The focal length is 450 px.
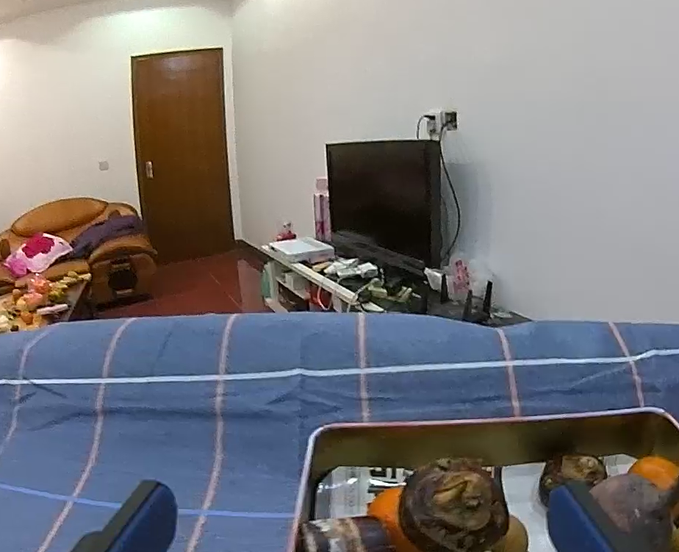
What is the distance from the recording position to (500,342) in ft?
0.872

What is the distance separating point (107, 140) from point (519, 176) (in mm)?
3722

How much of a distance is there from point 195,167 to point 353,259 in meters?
2.815

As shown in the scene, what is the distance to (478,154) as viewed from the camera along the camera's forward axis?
145.5 cm

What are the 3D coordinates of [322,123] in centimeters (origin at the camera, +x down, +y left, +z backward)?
(-87.4, 9.9, -247.5)

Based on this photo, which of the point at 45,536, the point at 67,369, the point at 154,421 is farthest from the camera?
the point at 67,369

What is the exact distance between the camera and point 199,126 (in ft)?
13.351

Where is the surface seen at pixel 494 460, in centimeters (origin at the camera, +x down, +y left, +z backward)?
(9.6, -8.3, -21.5)

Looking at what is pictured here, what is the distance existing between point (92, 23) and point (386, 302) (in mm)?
4046

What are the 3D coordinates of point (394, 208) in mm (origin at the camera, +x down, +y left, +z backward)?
(-258, -205, -1680)

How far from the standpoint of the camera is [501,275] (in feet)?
4.693

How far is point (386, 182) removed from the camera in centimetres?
169.8

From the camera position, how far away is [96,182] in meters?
3.692

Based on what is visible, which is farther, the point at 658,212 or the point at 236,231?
the point at 236,231

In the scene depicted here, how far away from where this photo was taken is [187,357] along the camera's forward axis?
0.282 metres

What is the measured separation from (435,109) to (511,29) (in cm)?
47.3

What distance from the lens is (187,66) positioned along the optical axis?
3879 mm

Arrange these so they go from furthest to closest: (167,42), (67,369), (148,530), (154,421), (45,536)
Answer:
1. (167,42)
2. (67,369)
3. (154,421)
4. (45,536)
5. (148,530)

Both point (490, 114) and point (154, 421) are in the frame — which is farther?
point (490, 114)

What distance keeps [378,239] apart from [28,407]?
1.622m

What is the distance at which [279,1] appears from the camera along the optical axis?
2816 millimetres

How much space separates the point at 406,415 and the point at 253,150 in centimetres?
374.3

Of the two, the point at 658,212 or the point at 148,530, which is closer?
the point at 148,530
